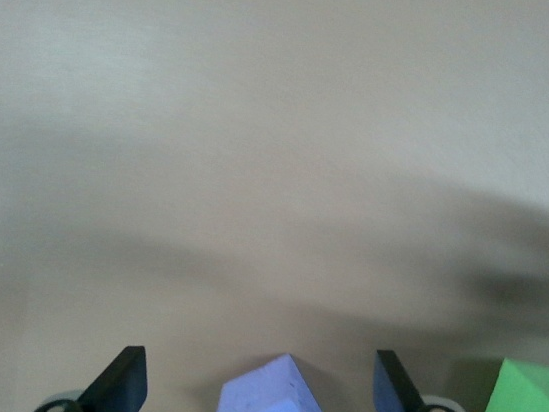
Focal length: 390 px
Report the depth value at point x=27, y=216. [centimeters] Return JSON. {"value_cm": 29.8}
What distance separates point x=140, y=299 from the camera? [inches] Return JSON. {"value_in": 12.0}
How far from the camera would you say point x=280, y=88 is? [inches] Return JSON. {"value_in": 11.1}
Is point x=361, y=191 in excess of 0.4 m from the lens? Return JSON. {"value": false}
